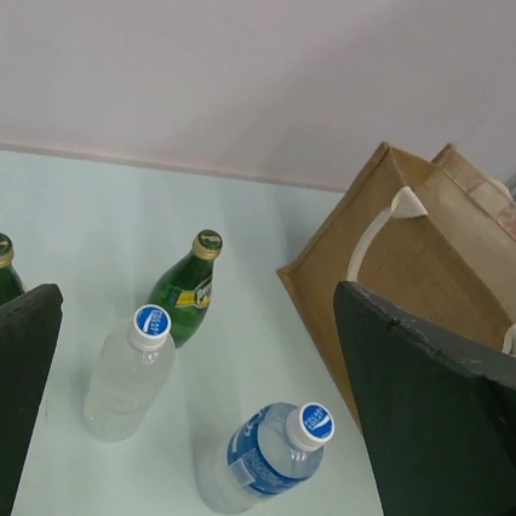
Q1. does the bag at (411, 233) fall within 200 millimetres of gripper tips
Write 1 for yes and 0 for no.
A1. 0

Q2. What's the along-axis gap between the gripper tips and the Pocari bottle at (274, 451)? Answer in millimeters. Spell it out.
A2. Twenty-two millimetres.

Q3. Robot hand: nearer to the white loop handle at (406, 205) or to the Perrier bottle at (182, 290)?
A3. The Perrier bottle.

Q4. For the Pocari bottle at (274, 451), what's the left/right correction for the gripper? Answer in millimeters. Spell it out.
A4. Fifty-eight millimetres right.

